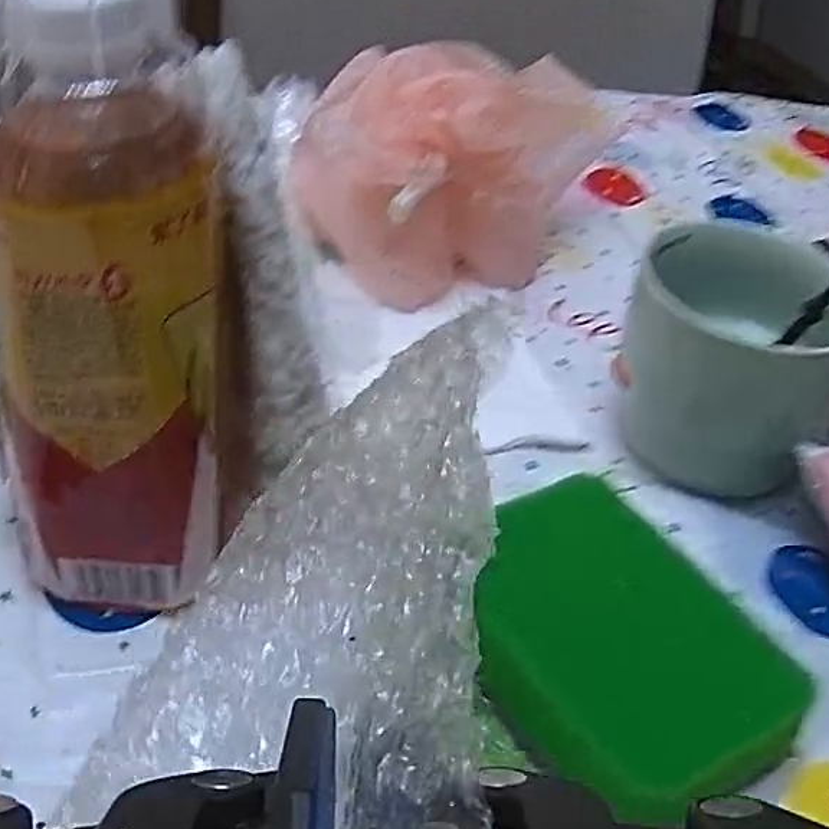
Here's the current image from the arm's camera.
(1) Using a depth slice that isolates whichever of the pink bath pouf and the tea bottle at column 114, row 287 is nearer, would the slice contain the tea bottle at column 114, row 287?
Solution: yes
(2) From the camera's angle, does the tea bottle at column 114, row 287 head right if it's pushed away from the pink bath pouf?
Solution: no
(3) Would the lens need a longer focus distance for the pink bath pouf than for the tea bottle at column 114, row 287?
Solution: yes
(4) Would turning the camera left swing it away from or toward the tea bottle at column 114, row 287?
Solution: toward
